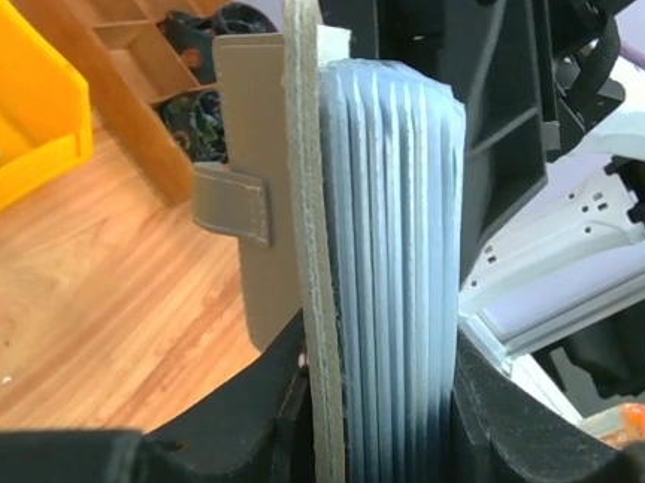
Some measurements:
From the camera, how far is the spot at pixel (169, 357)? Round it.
About 54 cm
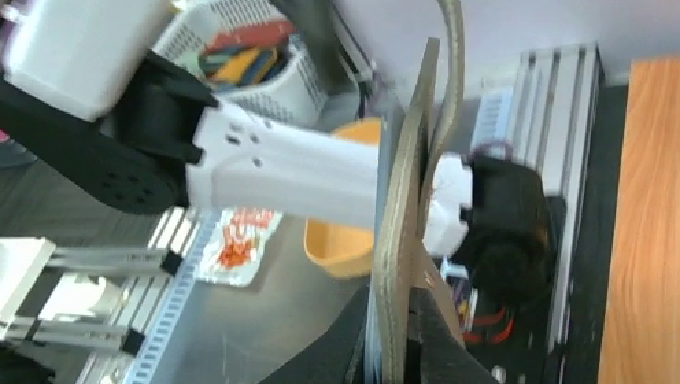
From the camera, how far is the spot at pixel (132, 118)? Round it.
About 39 cm
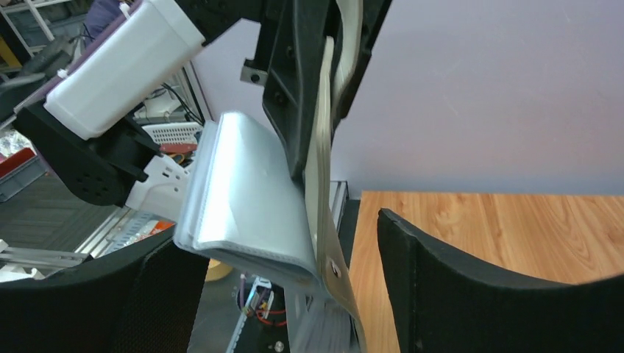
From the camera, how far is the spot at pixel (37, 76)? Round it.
About 48 cm
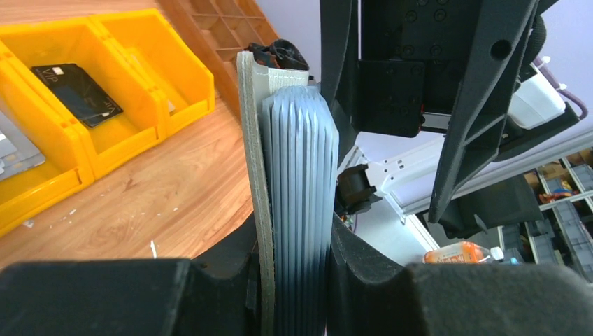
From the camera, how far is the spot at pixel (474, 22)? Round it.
About 15 cm
